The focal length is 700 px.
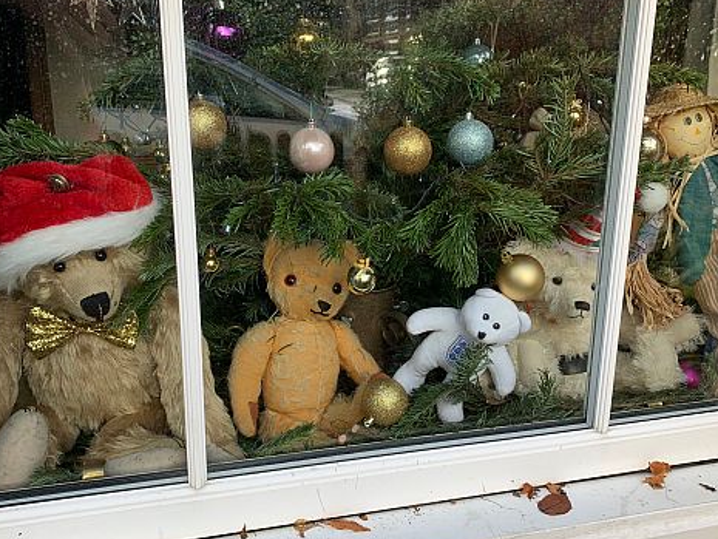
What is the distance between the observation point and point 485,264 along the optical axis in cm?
98

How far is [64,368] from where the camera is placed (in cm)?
87

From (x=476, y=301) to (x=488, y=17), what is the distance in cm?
39

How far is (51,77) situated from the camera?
0.78 m

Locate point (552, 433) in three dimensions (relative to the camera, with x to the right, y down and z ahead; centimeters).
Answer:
(25, 21, 91)

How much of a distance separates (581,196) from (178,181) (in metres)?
0.52

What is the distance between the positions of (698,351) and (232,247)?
0.68 metres

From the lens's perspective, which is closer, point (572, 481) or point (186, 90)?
point (186, 90)

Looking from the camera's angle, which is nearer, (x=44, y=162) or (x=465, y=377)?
(x=44, y=162)

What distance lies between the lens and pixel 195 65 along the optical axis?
30.8 inches

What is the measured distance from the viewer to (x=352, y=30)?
2.97 feet

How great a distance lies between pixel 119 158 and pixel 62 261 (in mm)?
152

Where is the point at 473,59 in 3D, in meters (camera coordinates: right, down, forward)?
(0.15, -0.28, 0.93)

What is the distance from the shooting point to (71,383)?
88 centimetres

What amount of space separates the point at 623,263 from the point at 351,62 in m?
0.43

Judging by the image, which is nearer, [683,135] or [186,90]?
[186,90]

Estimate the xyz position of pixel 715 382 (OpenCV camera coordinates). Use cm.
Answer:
(50, 16, 99)

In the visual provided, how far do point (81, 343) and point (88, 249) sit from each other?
12 cm

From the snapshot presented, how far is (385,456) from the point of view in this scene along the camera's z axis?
0.86m

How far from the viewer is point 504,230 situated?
0.96 m

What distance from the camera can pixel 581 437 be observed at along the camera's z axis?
0.91m
